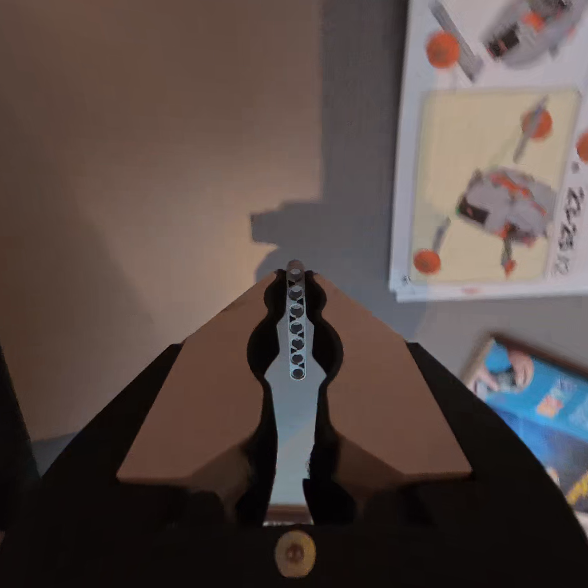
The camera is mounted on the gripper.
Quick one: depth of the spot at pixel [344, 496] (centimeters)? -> The camera is 22.4 cm from the spot at pixel [344, 496].
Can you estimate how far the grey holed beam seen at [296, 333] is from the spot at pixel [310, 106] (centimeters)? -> Estimated: 10.8 cm.
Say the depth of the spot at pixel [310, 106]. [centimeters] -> Depth: 17.1 cm.
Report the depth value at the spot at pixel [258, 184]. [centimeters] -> 18.3 cm.
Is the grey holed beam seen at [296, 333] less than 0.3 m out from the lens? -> Yes
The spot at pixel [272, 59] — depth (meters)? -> I'd estimate 0.166 m.
